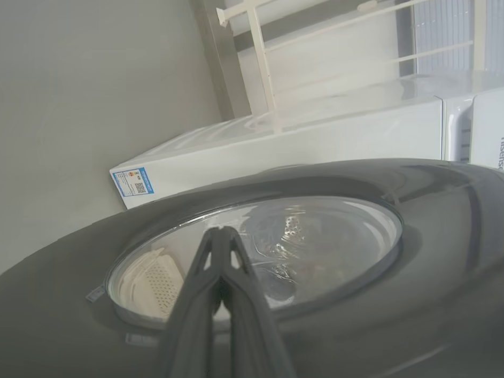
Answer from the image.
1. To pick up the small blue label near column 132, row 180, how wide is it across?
I'd estimate 6.7 cm.
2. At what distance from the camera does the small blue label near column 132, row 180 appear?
Somewhere near 63.2 cm.
